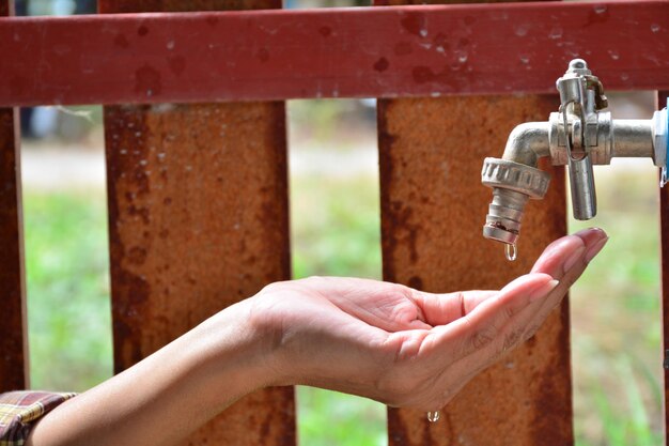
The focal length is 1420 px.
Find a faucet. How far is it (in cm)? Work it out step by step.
Pixel: (569, 149)
Edge pixels: (483, 226), (665, 108)
Span in pixels = √((665 - 483)² + (226 - 108)²) = 217 px
Physical span ≈ 10.2 cm
Distance from the camera = focal length × physical span / span in pixels = 1420 × 10.2 / 217 = 66.7 cm
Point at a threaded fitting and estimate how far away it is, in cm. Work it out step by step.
Pixel: (510, 196)
Edge pixels: (498, 241), (518, 163)
Span in pixels = √((518 - 498)² + (241 - 163)²) = 81 px
Physical span ≈ 3.8 cm
Distance from the camera = focal length × physical span / span in pixels = 1420 × 3.8 / 81 = 66.6 cm
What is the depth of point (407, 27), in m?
0.790
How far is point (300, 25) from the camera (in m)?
0.793
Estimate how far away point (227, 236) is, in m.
0.831
